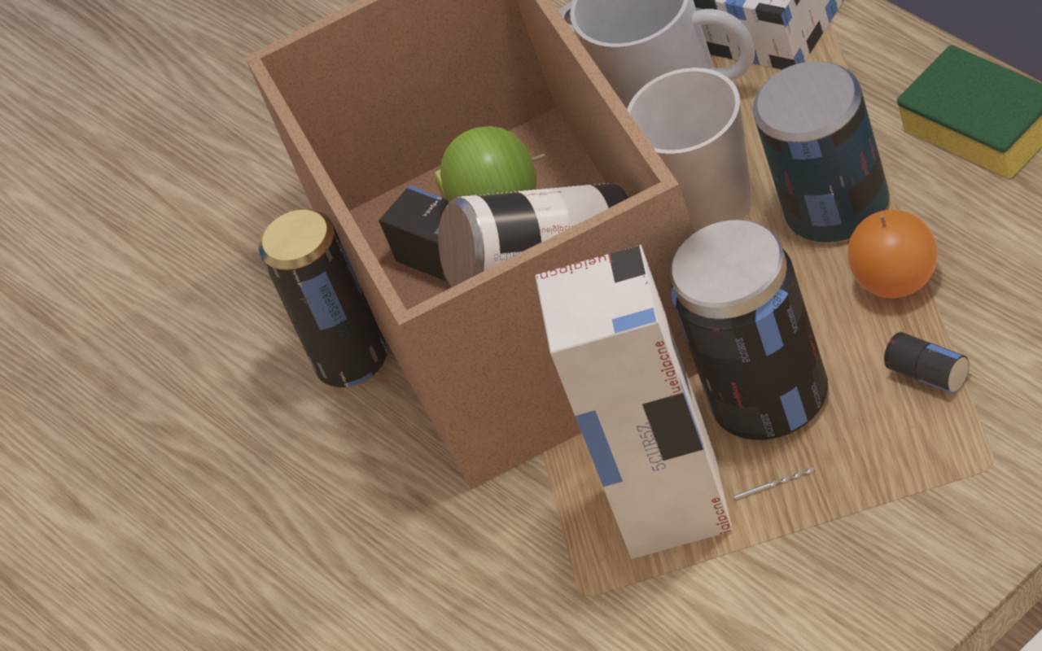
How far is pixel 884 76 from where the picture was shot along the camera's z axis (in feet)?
8.342

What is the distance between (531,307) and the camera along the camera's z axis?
230.3cm

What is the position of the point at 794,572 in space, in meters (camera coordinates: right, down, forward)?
(0.173, 0.157, 2.274)

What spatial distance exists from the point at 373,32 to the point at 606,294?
0.393 m

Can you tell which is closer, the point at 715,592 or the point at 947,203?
the point at 715,592

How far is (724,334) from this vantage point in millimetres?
2267

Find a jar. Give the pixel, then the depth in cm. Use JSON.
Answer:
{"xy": [748, 329], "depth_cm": 226.4}

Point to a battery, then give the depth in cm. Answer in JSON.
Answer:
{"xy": [926, 362], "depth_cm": 232.7}

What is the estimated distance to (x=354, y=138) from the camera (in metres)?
2.548

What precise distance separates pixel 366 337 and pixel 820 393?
0.323 meters

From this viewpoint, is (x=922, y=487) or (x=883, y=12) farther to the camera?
(x=883, y=12)

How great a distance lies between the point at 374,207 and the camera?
2585mm

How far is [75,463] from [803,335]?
539 mm

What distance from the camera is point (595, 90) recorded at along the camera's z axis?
2.371 meters

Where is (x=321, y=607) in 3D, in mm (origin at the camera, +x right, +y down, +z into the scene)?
(-132, 186, 2357)

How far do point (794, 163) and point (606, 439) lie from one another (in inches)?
10.81

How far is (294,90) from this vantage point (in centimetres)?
249.9

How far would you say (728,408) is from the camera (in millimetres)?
2330

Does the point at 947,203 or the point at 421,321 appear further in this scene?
the point at 947,203
